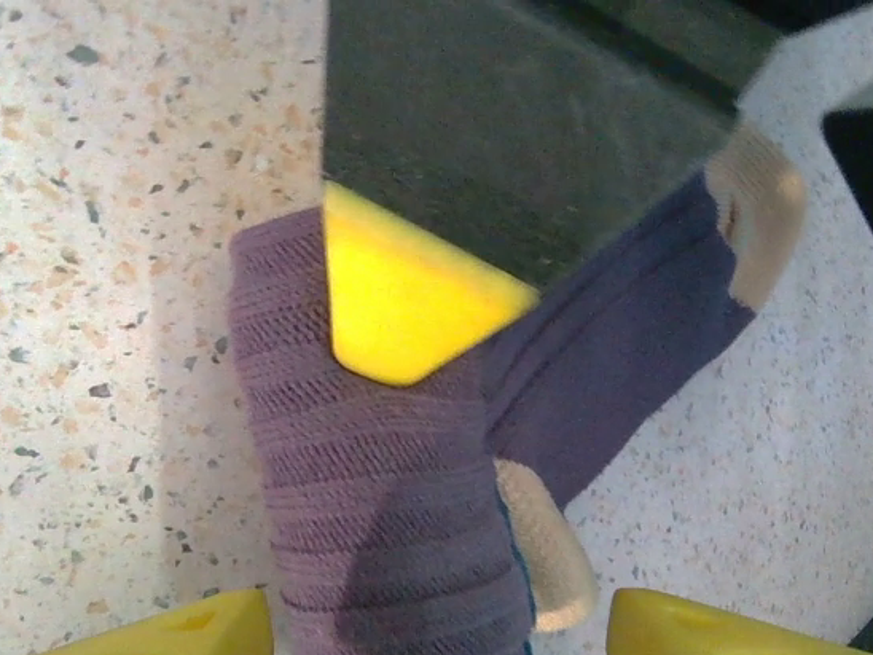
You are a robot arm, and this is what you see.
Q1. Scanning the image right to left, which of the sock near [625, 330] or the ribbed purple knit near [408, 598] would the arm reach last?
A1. the ribbed purple knit

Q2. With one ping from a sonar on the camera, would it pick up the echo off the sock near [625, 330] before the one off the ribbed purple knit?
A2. no

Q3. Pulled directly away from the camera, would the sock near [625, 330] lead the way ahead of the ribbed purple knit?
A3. yes

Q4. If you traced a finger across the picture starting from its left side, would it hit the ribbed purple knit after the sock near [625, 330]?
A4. no

